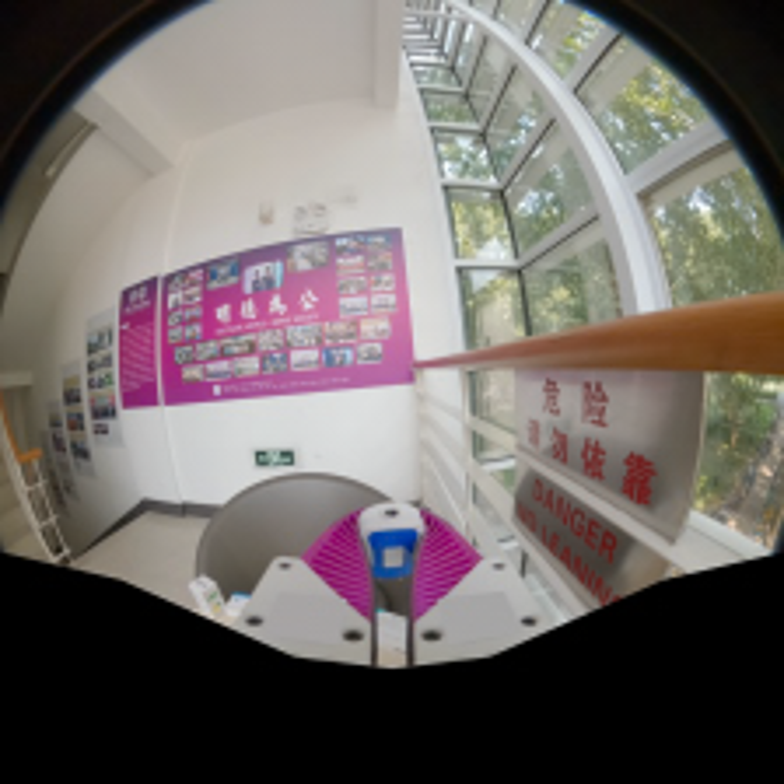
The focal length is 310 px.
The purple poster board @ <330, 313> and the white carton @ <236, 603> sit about 79.0in from each other.
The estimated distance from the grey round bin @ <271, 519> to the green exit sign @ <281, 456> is 50.6in.
